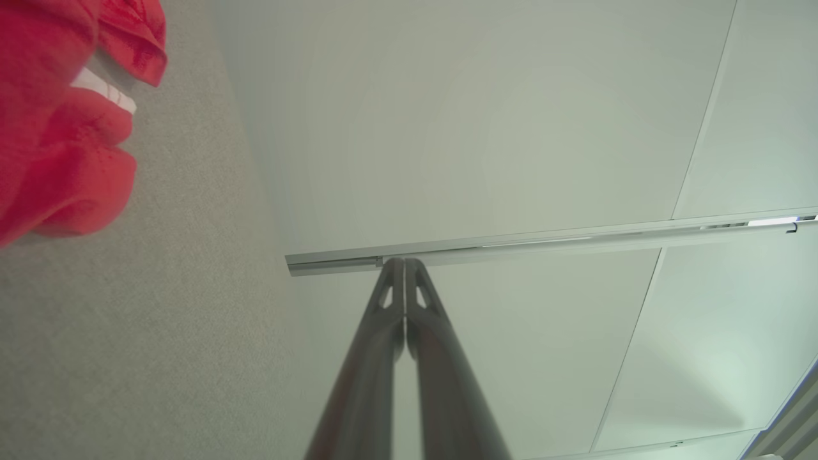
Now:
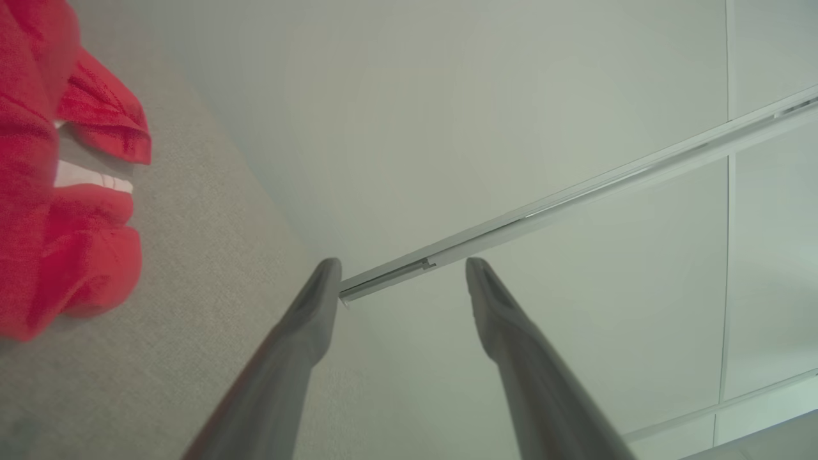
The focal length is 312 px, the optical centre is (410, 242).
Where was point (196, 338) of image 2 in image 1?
[152, 285]
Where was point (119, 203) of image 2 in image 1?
[118, 121]
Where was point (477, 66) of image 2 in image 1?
[485, 97]
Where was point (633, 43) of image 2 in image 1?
[620, 128]
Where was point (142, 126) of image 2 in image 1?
[160, 43]
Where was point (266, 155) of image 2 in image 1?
[254, 105]
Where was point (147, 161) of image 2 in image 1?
[155, 83]
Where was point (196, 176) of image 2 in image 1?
[192, 111]
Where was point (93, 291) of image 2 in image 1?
[76, 213]
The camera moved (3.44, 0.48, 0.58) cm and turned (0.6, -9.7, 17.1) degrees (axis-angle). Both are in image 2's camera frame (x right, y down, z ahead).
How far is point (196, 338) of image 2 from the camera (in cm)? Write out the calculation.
Match in image 1: (152, 285)
Lens distortion: small
Without the rotation = (152, 285) rotated by (-0.6, 9.7, -17.1) degrees = (250, 342)
Disparity in x = 250 - 196 = 54 px
Pixels from centre = 250 - 410 = -160 px
Depth = (focal length · move right - pixels from centre · move ahead) / disparity = (312 · 3.44 - (-160) · 0.58) / 54 = (1073.28 - (-92.8)) / 54 = 1166.08 / 54 = 21.6 cm
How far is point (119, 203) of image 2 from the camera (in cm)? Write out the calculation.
Match in image 1: (118, 121)
Lens distortion: too large to triangulate
Estimated depth ≈ 17.8 cm
